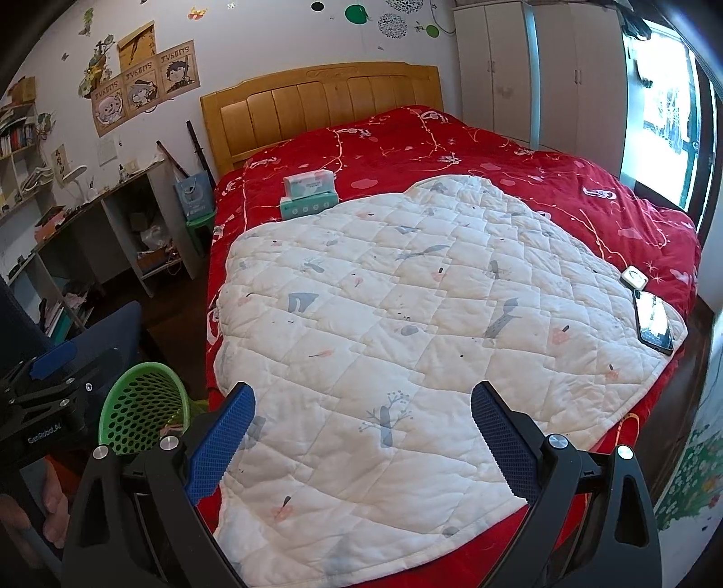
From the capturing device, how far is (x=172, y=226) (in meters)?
1.319

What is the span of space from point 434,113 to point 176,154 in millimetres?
1779

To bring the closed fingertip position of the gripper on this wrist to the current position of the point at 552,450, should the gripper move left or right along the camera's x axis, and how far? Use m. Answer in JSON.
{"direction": "right", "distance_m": 0.055}

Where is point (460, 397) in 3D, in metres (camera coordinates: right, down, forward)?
(0.102, 0.092, 0.263)

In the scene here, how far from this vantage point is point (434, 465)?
205 millimetres

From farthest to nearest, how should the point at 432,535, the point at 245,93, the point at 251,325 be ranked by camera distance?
1. the point at 245,93
2. the point at 251,325
3. the point at 432,535

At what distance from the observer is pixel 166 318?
1.292 meters

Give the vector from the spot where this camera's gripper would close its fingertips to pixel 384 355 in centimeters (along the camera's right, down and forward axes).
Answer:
(2.6, 1.8, 18.4)

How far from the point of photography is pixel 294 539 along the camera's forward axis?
17.3cm

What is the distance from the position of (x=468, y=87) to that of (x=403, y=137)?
109.9cm

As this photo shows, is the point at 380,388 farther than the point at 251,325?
No

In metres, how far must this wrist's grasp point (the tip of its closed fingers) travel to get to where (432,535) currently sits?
0.145

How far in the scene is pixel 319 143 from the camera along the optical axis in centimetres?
134.4

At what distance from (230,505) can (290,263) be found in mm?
392

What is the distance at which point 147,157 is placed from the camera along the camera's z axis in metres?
1.286

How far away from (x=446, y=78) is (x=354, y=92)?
0.897 m

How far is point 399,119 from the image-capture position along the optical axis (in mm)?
1480

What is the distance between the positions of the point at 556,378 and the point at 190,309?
1585mm

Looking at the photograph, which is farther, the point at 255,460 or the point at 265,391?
the point at 265,391

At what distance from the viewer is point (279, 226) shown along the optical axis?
616mm

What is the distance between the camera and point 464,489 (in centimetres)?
18.3

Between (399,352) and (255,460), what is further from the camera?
(399,352)

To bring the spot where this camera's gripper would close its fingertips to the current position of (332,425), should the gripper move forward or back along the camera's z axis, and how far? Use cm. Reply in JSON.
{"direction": "forward", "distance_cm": 12.3}

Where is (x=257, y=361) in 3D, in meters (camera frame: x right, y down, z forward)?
(-0.125, 0.065, 0.317)

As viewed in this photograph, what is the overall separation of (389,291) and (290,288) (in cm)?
14.9

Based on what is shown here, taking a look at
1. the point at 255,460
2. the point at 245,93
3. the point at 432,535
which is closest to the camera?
the point at 432,535

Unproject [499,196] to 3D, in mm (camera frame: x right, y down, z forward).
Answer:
(395, -316, 676)
